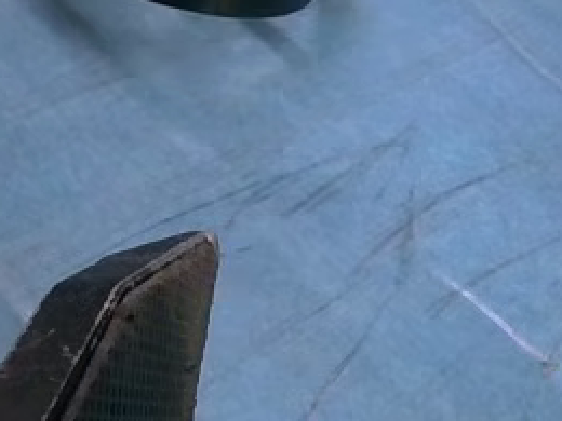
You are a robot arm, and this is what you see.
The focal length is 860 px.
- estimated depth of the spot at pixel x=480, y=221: 0.188 m.
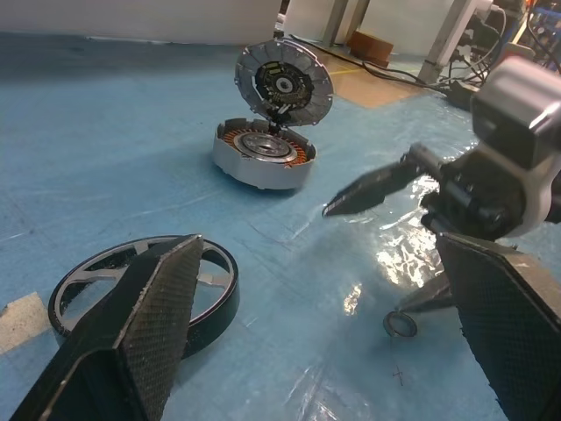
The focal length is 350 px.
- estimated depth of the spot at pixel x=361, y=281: 0.241 m.
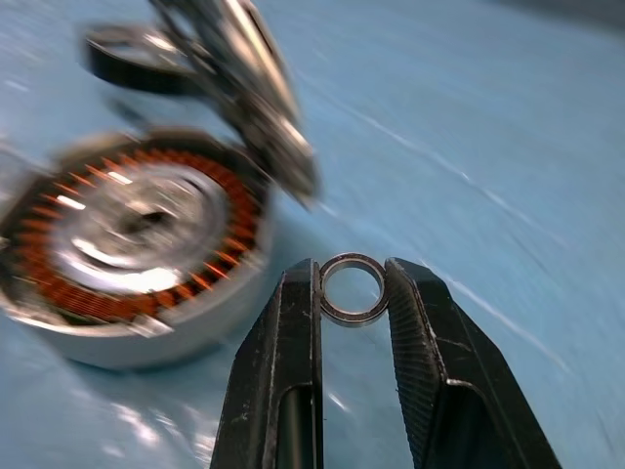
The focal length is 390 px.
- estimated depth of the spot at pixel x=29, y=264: 0.119 m.
